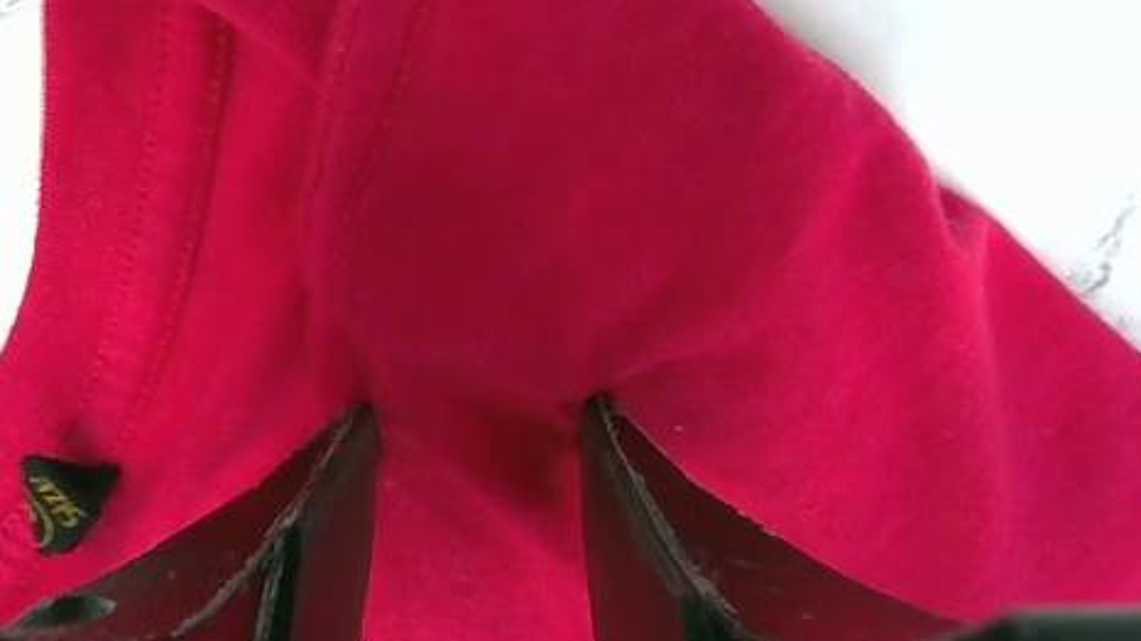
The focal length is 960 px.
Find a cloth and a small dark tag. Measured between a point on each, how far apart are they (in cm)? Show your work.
Cloth: pixel (424, 135), depth ≈ 13.7 cm
Small dark tag: pixel (64, 495), depth ≈ 14.8 cm
Difference in the image plane ≈ 7.8 cm
Depth difference = 14.8 - 13.7 = 1.1 cm
Distance = sqrt(difference in the image plane^2 + depth difference^2) = sqrt(7.8^2 + 1.1^2) = 7.9 cm
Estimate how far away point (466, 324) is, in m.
0.147
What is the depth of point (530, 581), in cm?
16.3
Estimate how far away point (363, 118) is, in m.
0.134
